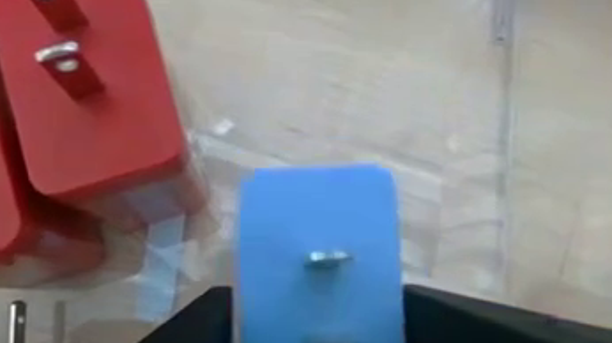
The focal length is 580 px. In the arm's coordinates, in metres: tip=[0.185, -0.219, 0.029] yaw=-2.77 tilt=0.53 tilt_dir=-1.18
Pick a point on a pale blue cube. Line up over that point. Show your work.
Pale blue cube: pixel (317, 304)
Spot straight below the gripper: (324, 315)
Offset right in the picture ≈ -0.003 m
Offset up in the picture ≈ 0.001 m
Picture right, in the arm's axes = (cos(yaw), sin(yaw)) = (cos(-2.77), sin(-2.77)) = (-0.932, -0.363)
Picture up, in the arm's axes = (-sin(yaw), cos(yaw)) = (0.363, -0.932)
Move = offset right * picture right + offset up * picture up = -0.003 * (-0.932, -0.363) + 0.001 * (0.363, -0.932) = (0.003, 0.000) m
Target = tip + move = (0.185, -0.219) + (0.003, 0.000) = (0.188, -0.219) m
Length of the move = sqrt(0.003^2 + 0.000^2) = 0.003 m
Lined up before the move (within 0.02 m)? 0.003 < 0.02, so yes
